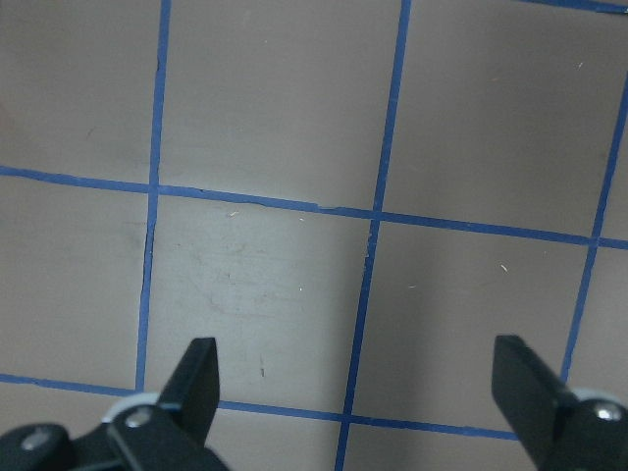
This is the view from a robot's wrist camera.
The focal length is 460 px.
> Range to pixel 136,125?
Looks like 48.1 centimeters.
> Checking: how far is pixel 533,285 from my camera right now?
Approximately 50.9 centimeters.
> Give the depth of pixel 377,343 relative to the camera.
It's roughly 52.0 centimeters from the lens.
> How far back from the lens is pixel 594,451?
The depth is 8.4 centimeters.
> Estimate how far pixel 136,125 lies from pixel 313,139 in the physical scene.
Just about 18.6 centimeters.
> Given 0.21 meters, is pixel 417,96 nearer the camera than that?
No
